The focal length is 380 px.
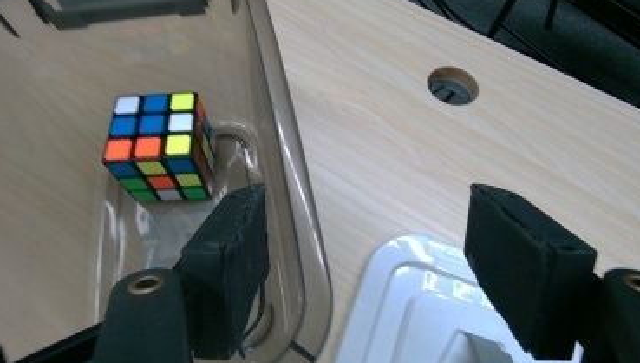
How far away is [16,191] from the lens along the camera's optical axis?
0.985ft

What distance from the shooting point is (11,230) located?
0.933ft

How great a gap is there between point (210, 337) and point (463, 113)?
0.323 metres

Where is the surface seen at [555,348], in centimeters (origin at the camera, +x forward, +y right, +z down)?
(7.0, 4.5, 3.2)

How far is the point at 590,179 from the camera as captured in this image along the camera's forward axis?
1.014ft

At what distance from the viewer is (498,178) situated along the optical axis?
309 mm

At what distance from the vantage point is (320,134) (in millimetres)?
327

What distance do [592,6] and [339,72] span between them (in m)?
0.817

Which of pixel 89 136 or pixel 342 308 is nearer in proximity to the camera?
pixel 342 308

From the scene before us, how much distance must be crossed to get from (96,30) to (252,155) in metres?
0.134

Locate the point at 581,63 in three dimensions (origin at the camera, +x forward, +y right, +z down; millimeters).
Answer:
(1233, 884, -398)

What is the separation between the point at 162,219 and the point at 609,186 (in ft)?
1.192

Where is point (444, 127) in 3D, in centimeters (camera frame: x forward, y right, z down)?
(33.3, 11.2, -4.8)

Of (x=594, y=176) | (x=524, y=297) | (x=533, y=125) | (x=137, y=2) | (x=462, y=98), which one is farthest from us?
(x=462, y=98)

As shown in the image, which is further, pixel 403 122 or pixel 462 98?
pixel 462 98

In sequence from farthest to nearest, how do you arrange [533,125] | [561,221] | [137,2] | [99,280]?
[533,125] → [561,221] → [99,280] → [137,2]

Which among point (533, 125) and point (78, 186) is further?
point (533, 125)

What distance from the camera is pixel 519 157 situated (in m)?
0.319

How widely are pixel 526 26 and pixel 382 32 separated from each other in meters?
1.202

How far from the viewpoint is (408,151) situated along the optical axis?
0.320 m

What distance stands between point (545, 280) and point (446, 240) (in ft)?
0.733

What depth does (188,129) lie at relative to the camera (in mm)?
251

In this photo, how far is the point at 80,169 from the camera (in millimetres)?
310
